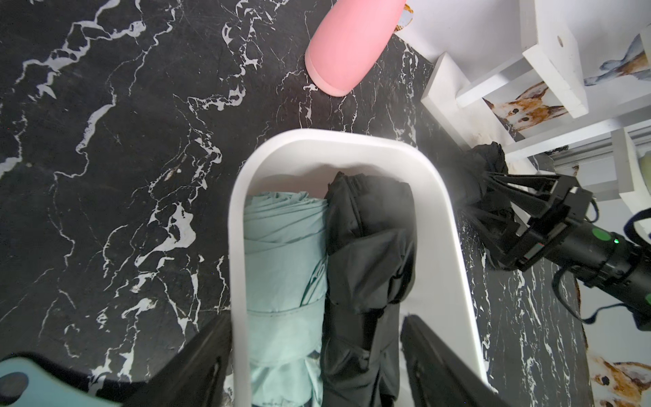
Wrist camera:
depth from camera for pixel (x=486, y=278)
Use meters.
0.400

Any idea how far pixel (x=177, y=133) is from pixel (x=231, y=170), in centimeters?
5.8

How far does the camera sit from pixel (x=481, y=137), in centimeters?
45.9

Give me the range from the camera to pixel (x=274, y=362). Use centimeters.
13.2

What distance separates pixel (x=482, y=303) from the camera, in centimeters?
38.1

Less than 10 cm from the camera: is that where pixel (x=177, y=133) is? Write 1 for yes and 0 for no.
0

